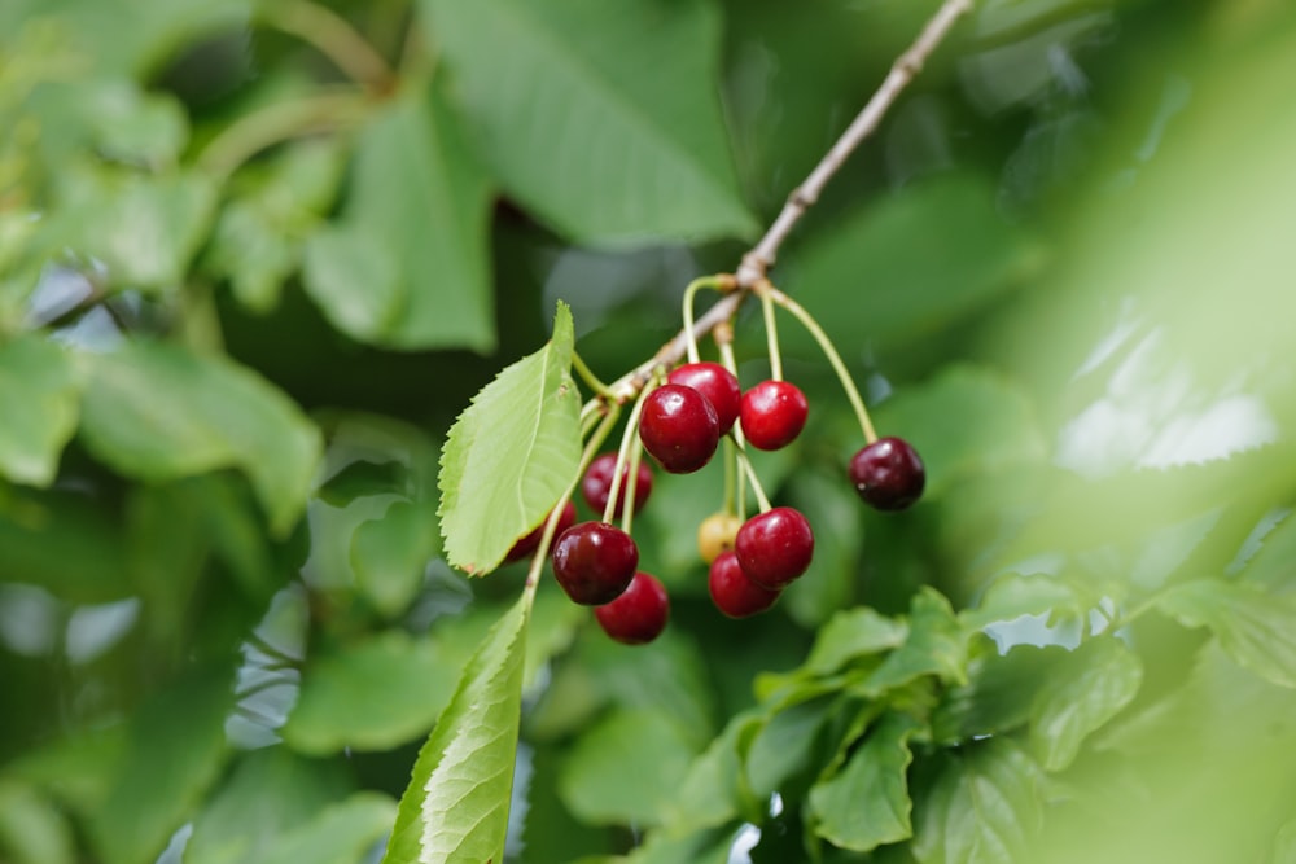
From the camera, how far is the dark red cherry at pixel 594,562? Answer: 36.1 centimetres
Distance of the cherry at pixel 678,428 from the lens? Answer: 35.2 centimetres
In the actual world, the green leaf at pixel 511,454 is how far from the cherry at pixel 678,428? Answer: 3.4 centimetres
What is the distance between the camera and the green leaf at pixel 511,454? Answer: 33.8 centimetres
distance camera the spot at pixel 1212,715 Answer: 37.5 centimetres
